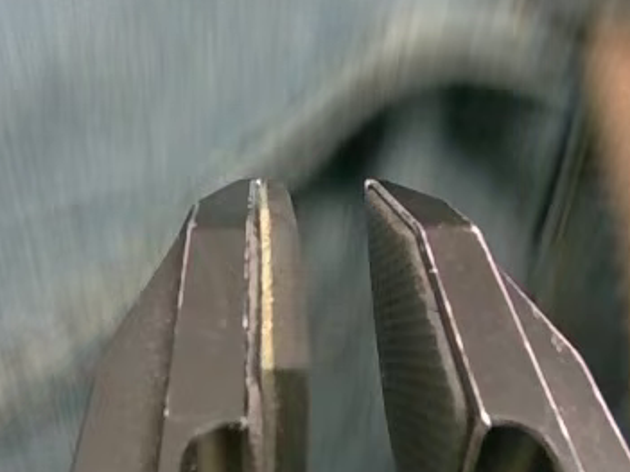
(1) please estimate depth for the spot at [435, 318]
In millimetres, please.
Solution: Approximately 67 millimetres
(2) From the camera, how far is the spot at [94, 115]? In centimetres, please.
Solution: Approximately 11.1 centimetres
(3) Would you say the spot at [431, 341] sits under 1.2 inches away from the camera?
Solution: No
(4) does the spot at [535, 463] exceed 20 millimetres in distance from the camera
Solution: Yes
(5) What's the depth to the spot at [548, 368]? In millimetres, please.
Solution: Approximately 65 millimetres
